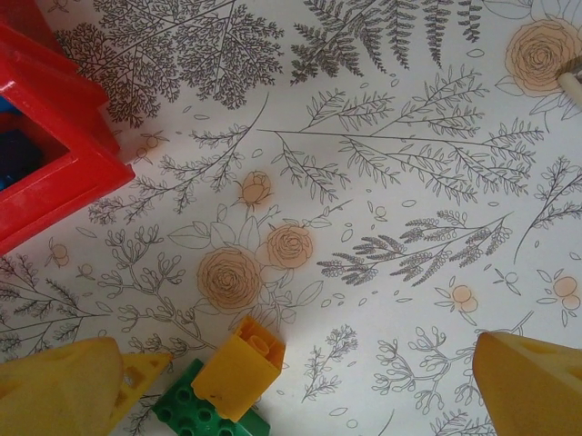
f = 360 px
Question: Seen from the wrist camera, if the gripper carried a box over to the green lego at [186, 413], which way would the gripper move, left or right?
a) right b) left
Answer: b

Question: Which side of the green lego at [186, 413] is its near side to the gripper, right or left, as the camera sees it?
a) right b) left
Answer: a

